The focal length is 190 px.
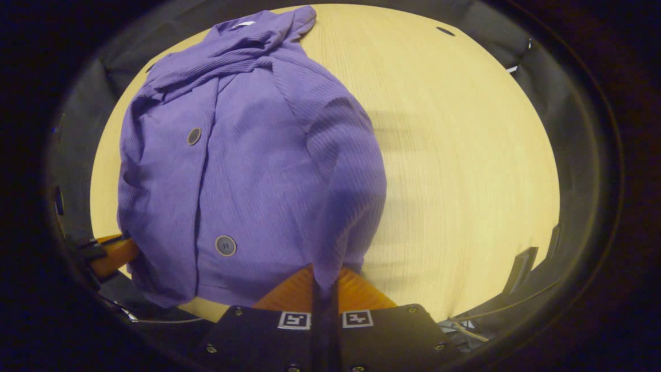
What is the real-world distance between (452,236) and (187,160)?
281mm

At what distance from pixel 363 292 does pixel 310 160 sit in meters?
0.117

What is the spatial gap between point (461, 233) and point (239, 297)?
0.721ft

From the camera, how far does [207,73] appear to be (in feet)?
0.522

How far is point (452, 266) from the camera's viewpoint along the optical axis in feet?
0.425

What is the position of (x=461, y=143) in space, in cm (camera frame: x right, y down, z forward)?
(14.0, -5.0, 15.4)

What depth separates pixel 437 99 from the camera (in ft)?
0.547

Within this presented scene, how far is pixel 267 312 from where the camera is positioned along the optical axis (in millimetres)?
63

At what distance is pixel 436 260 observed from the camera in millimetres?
132

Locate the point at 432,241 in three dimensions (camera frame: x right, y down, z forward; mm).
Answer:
(90, 56, 136)

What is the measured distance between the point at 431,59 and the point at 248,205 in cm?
33.4

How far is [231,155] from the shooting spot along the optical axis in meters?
0.151

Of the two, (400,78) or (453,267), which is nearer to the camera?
(453,267)

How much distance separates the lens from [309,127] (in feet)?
0.462

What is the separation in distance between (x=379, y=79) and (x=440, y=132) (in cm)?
9.7

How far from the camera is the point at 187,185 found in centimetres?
14.6

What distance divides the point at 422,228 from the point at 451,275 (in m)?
0.070

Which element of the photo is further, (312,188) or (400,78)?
(400,78)

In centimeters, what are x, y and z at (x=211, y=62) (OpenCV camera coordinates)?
(-15.1, -18.0, 14.4)

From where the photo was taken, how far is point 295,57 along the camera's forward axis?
0.152 m
